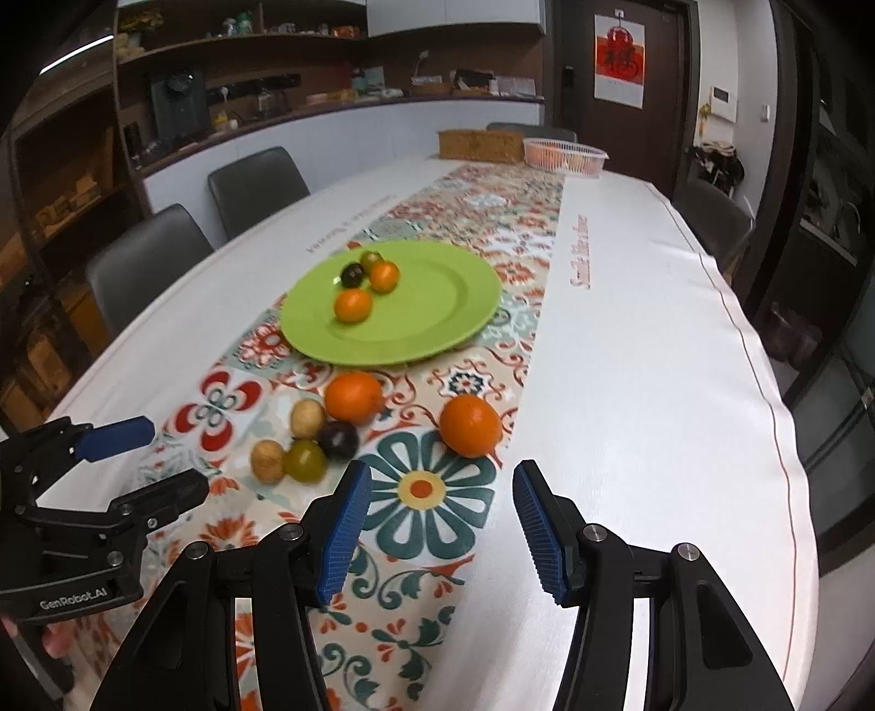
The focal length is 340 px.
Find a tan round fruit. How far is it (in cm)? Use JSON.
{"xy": [266, 458], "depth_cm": 19.1}
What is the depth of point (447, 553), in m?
0.171
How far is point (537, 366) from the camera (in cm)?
27.0
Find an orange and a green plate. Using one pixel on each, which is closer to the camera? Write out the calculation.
Orange: at (469, 425), depth ≈ 19.2 cm
Green plate: at (444, 297), depth ≈ 33.2 cm
Comparison: 19.2 < 33.2
Closer to the camera: orange
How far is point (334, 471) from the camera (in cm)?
20.9
